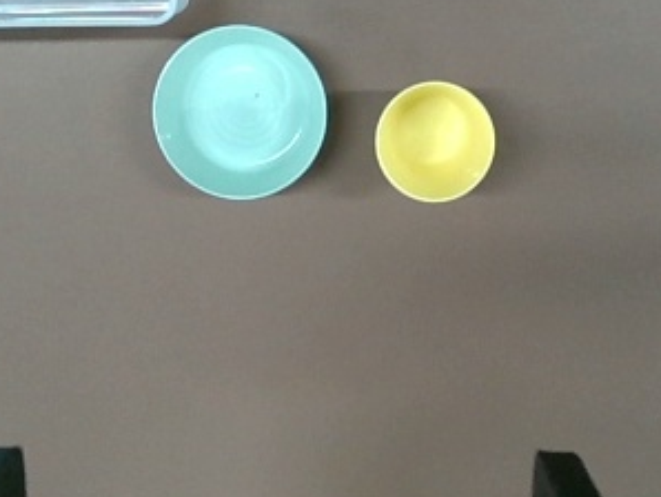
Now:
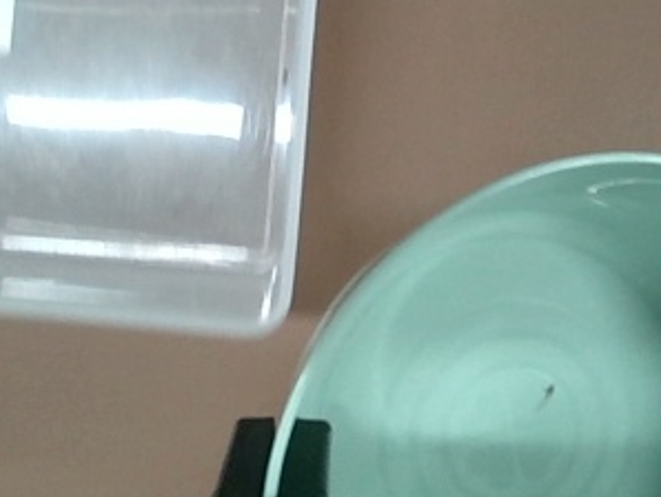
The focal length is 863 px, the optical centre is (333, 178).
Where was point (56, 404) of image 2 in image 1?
[61, 109]
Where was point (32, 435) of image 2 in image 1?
[49, 130]
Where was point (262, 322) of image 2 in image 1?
[163, 17]
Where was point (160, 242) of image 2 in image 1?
out of view
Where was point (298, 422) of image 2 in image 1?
on the gripper
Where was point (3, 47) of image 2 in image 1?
out of view
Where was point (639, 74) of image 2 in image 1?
out of view
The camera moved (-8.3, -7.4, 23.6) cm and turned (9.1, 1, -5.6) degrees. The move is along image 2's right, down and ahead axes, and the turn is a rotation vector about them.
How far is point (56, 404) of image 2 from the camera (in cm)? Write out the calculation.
Match in image 1: (61, 109)
Lens distortion: small
With the camera's turn undone = (61, 109) rotated by (-9.1, -1, 5.6) degrees = (46, 219)
Disparity in y = 219 − 404 = -185 px
Pixels from centre = 219 − 178 = 41 px
Depth = (focal length × move down − pixels from centre × move ahead) ÷ disparity = (863 × (-7.4) − 41 × 23.6) ÷ (-185) = (-6386.2 − 967.6) ÷ (-185) = -7353.8 ÷ (-185) = 39.8 cm
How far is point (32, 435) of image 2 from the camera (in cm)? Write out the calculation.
Match in image 1: (49, 130)
Lens distortion: small
With the camera's turn undone = (49, 130) rotated by (-9.1, -1, 5.6) degrees = (31, 239)
Disparity in y = 239 − 435 = -196 px
Pixels from centre = 239 − 178 = 61 px
Depth = (focal length × move down − pixels from centre × move ahead) ÷ disparity = (863 × (-7.4) − 61 × 23.6) ÷ (-196) = (-6386.2 − 1439.6) ÷ (-196) = -7825.8 ÷ (-196) = 39.9 cm
